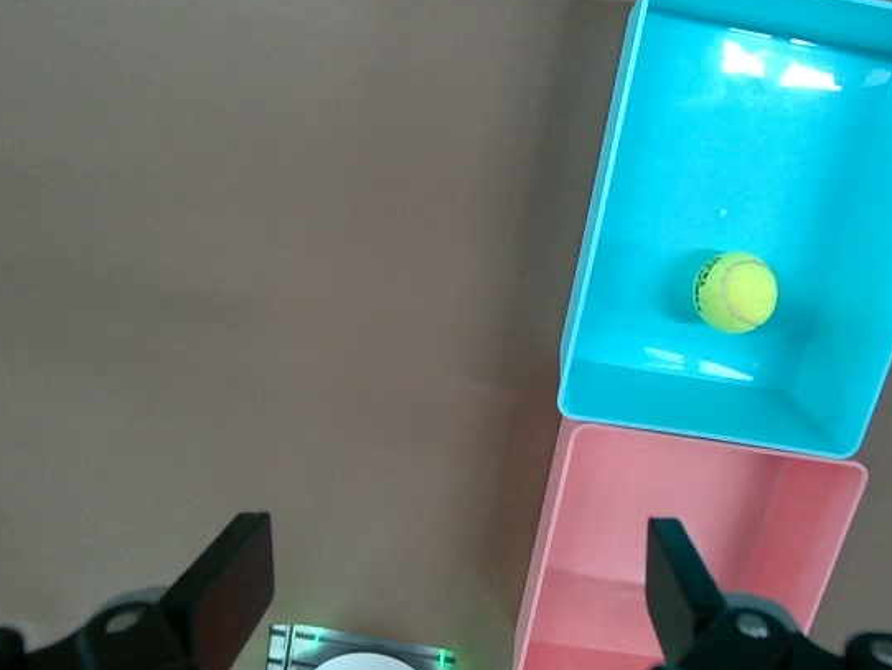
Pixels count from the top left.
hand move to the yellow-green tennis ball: 190 mm right; 27 mm up; 337 mm forward
